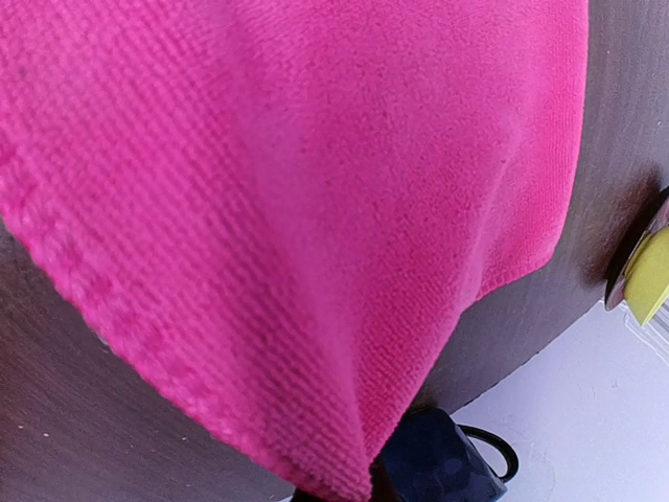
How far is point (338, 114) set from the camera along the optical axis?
7.1cm

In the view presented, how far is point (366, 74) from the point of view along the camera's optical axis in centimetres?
6.8

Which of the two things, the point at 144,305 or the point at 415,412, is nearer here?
the point at 144,305

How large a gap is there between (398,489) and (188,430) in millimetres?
138

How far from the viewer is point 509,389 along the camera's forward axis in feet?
1.092

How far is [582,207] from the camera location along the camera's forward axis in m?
0.168

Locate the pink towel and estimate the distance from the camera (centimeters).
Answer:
(292, 209), 7.4 centimeters

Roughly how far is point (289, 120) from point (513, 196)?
0.086m

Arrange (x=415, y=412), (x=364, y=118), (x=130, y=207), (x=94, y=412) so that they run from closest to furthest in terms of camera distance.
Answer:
(x=130, y=207)
(x=364, y=118)
(x=94, y=412)
(x=415, y=412)

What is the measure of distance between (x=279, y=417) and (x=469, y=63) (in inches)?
3.57

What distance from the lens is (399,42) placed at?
0.216 ft

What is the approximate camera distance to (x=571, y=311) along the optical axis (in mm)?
274

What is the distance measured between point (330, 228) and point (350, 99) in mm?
30

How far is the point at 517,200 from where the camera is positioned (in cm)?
11.6

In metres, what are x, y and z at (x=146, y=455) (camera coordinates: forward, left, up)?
(0.132, 0.092, -0.099)

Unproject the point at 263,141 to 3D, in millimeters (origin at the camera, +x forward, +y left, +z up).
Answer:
(64, 14, 20)

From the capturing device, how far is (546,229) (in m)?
0.126
